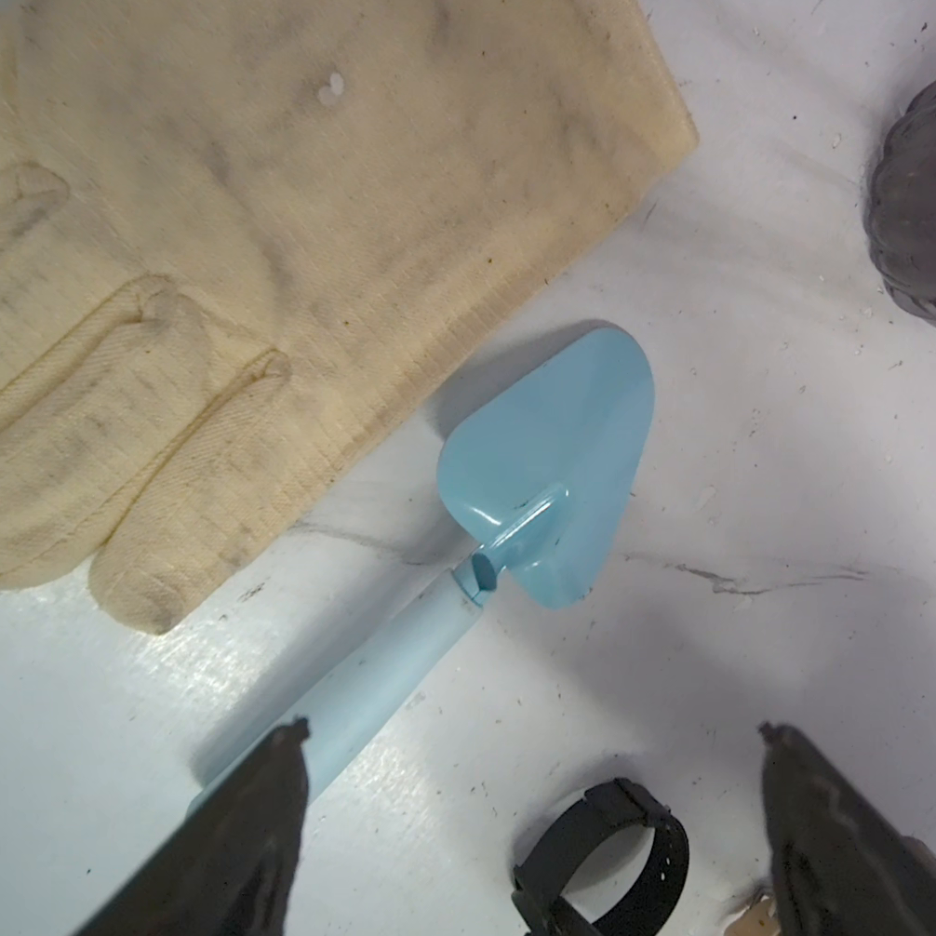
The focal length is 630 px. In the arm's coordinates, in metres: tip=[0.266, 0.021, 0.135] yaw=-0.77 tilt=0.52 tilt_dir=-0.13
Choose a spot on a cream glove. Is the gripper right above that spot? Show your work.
Cream glove: at (205, 177)
Going straight down, the gripper lands at: (388, 516)
Gap right in the picture ≈ -0.045 m
Gap up in the picture ≈ 0.093 m
Picture right, in the arm's axes = (cos(yaw), sin(yaw)) = (cos(-0.77), sin(-0.77)) = (0.718, -0.696)
Picture up, in the arm's axes = (-sin(yaw), cos(yaw)) = (0.696, 0.718)
Move = gap right × picture right + gap up × picture up = -0.045 × (0.718, -0.696) + 0.093 × (0.696, 0.718) = (0.032, 0.098) m
New position = tip + move = (0.266, 0.021) + (0.032, 0.098) = (0.298, 0.119) m
Length of the move = √(0.032² + 0.098²) = 0.103 m
Lined up (within 0.02 m)? 0.103 ≥ 0.02, so no
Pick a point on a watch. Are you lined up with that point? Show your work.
Watch: at (617, 861)
Going straight down, the gripper lands at: (388, 516)
Gap right in the picture ≈ 0.092 m
Gap up in the picture ≈ -0.162 m
Picture right, in the arm's axes = (cos(yaw), sin(yaw)) = (cos(-0.77), sin(-0.77)) = (0.718, -0.696)
Picture up, in the arm's axes = (-sin(yaw), cos(yaw)) = (0.696, 0.718)
Move = gap right × picture right + gap up × picture up = 0.092 × (0.718, -0.696) + (-0.162) × (0.696, 0.718) = (-0.047, -0.180) m
New position = tip + move = (0.266, 0.021) + (-0.047, -0.180) = (0.219, -0.159) m
Length of the move = √((-0.047)² + (-0.180)²) = 0.186 m
Lined up (within 0.02 m)? 0.186 ≥ 0.02, so no
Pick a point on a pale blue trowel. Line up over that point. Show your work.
Pale blue trowel: at (533, 475)
Going straight down, the gripper lands at: (388, 516)
Gap right in the picture ≈ 0.039 m
Gap up in the picture ≈ 0.014 m
Picture right, in the arm's axes = (cos(yaw), sin(yaw)) = (cos(-0.77), sin(-0.77)) = (0.718, -0.696)
Picture up, in the arm's axes = (-sin(yaw), cos(yaw)) = (0.696, 0.718)
Move = gap right × picture right + gap up × picture up = 0.039 × (0.718, -0.696) + 0.014 × (0.696, 0.718) = (0.038, -0.017) m
New position = tip + move = (0.266, 0.021) + (0.038, -0.017) = (0.304, 0.004) m
Length of the move = √(0.038² + (-0.017)²) = 0.042 m
Lined up already (within 0.02 m)? 0.042 ≥ 0.02, so no
